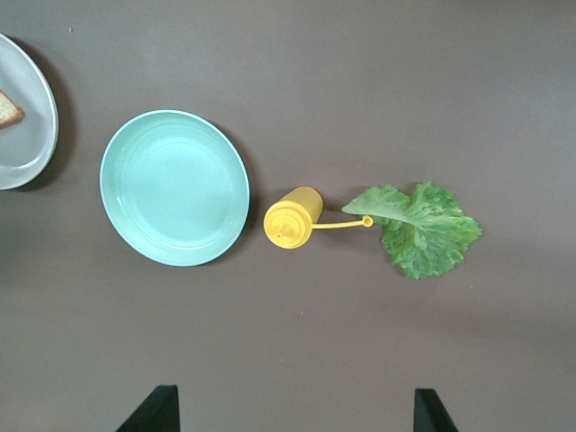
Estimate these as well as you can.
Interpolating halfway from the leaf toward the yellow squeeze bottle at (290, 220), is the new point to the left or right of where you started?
left
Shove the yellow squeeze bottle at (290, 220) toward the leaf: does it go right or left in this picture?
right
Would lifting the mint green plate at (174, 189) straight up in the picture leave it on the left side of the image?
yes
